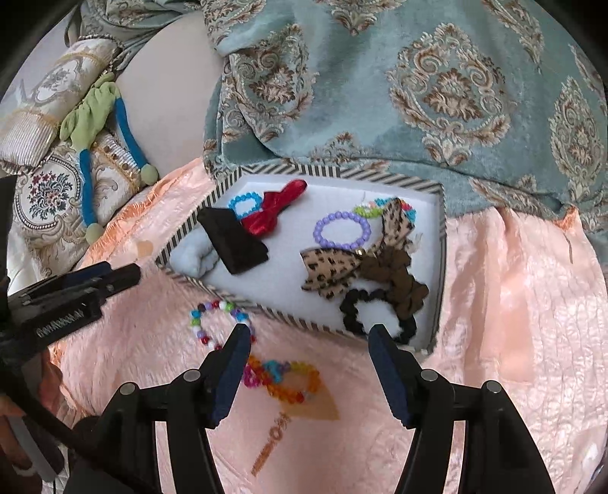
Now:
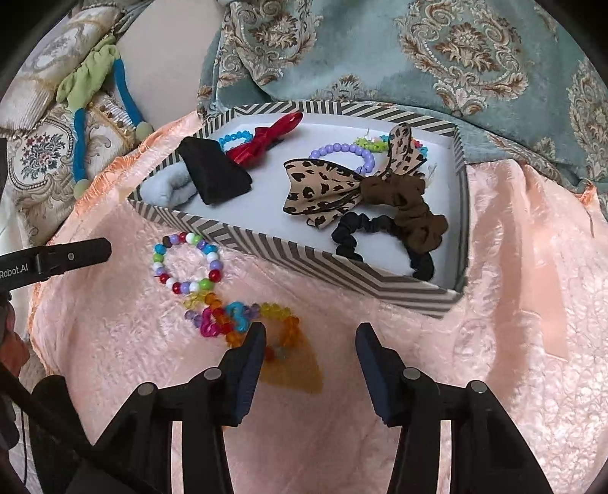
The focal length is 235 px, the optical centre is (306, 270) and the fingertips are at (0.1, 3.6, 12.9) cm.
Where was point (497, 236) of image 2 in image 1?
[470, 294]
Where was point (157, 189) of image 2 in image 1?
[186, 261]
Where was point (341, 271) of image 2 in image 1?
[347, 339]
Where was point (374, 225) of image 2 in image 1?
[372, 297]
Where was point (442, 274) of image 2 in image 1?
[422, 333]
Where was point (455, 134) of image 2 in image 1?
[440, 192]
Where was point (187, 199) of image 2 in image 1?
[212, 266]
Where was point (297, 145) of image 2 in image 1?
[302, 209]
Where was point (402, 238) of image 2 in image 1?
[392, 305]
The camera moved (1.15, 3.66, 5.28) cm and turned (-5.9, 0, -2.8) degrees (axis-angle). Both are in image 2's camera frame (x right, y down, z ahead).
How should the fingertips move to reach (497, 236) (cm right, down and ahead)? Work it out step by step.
Match in image 1: (470, 294)
Lens distortion: too large to triangulate
Estimated depth ≈ 13.1 cm
Right of the camera ≈ 14.4 cm
Down from the camera ≈ -2.5 cm
Offset = (right, down, depth) − fingertips = (14.4, -2.5, 13.1) − (0.1, 3.6, 12.9) = (14.3, -6.1, 0.2) cm
Between the fingers? no
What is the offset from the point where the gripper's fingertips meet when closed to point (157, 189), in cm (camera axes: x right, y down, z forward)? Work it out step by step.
Match in image 1: (186, 261)
Lens distortion: too large to triangulate
Estimated depth ≈ 18.7 cm
Right of the camera ≈ -14.6 cm
Down from the camera ≈ -7.9 cm
Offset = (right, down, depth) − fingertips = (-14.6, -7.9, 18.7) − (0.1, 3.6, 12.9) = (-14.7, -11.5, 5.8) cm
Between the fingers? no
